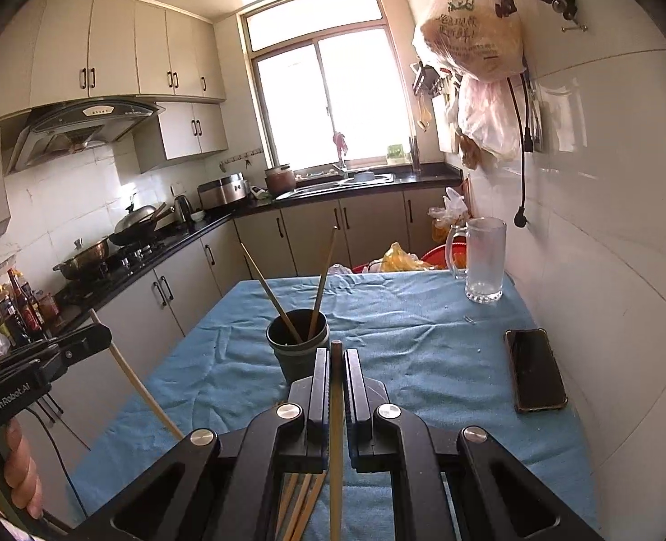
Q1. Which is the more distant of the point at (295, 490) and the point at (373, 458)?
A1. the point at (295, 490)

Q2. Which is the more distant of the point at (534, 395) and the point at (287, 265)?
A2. the point at (287, 265)

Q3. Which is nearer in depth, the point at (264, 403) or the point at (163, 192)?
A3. the point at (264, 403)

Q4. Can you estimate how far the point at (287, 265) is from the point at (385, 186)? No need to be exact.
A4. approximately 0.82 meters

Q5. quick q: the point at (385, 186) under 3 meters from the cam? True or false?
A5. true

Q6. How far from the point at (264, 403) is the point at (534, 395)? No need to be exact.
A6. approximately 0.38 meters

